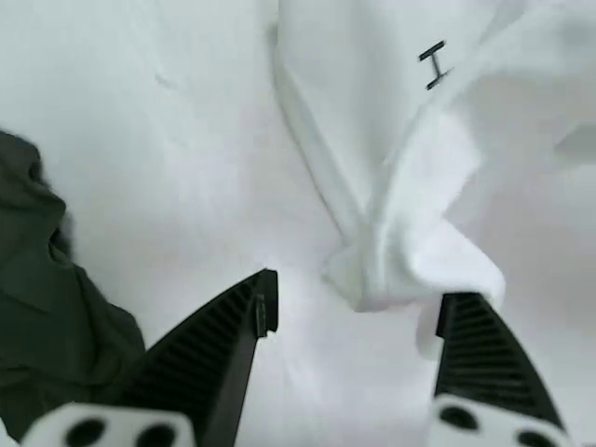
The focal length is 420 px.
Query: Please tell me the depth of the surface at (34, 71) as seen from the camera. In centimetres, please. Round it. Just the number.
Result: 26
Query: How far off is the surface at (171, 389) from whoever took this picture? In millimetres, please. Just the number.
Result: 85
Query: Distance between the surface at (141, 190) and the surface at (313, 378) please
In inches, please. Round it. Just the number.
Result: 6
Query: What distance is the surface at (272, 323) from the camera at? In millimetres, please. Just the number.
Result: 125
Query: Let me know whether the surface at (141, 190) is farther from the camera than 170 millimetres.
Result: yes
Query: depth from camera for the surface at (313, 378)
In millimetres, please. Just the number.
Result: 233
